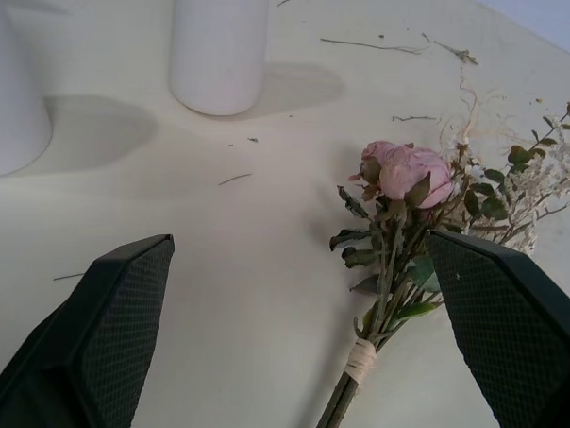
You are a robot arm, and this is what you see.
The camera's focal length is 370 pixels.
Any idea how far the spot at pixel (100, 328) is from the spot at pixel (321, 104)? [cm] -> ~33 cm
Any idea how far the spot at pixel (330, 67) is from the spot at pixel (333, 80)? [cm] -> ~2 cm
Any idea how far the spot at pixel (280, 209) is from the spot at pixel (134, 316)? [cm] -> ~20 cm
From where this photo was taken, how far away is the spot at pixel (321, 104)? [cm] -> ~36 cm
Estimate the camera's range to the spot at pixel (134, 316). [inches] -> ~3 in
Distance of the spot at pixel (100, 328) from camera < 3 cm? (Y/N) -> N
